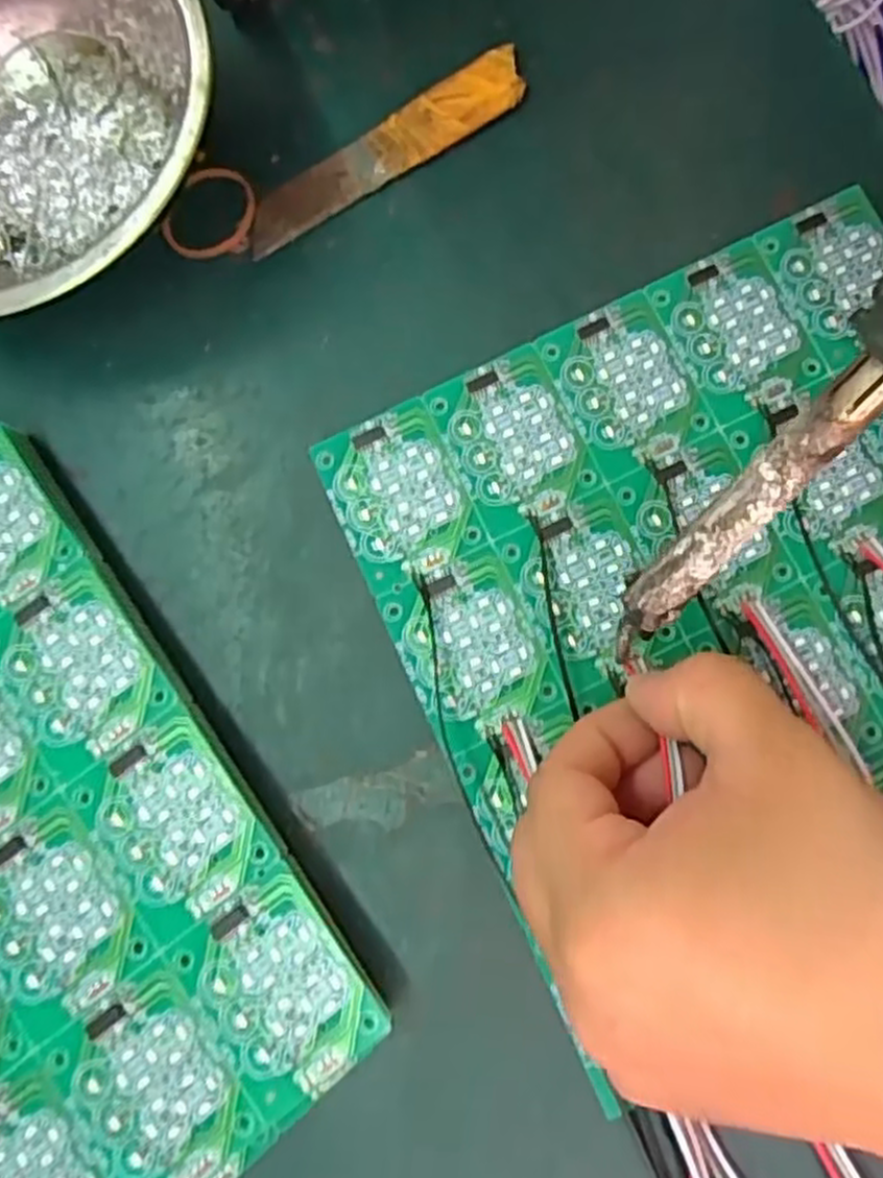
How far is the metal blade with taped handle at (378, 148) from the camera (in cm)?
25.6
